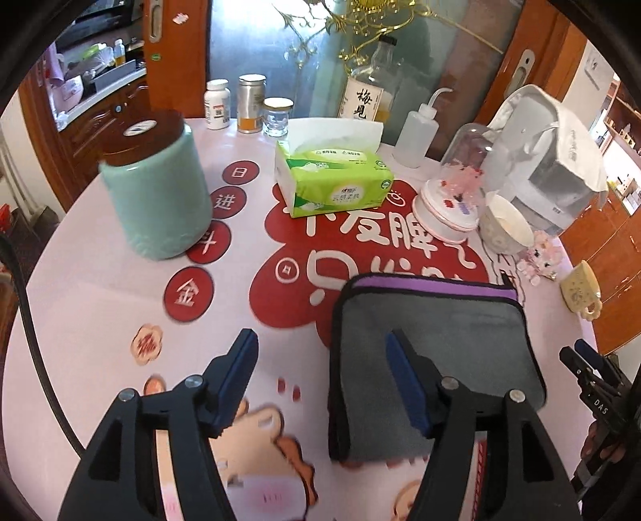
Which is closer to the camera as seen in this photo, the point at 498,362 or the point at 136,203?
the point at 136,203

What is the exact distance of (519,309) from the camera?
10.57 inches

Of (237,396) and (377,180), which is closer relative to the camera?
(237,396)

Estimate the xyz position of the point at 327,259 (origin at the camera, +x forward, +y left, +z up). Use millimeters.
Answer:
(272, -10, 13)

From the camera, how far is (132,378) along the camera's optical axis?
0.538 feet

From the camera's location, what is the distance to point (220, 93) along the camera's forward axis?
34.0 cm

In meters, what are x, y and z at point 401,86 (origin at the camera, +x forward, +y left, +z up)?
(0.361, -0.161, 0.360)

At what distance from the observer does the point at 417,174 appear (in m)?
0.42

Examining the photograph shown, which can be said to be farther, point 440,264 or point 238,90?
point 238,90

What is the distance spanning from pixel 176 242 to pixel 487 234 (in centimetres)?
43.1

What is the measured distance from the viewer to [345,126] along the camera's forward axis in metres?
0.26

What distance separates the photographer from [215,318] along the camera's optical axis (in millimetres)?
215

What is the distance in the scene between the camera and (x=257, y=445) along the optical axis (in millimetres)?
161

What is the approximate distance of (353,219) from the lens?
0.31 m

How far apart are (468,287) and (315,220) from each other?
0.720 feet

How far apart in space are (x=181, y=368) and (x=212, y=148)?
13.87 inches

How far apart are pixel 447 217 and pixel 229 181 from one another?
30.7cm
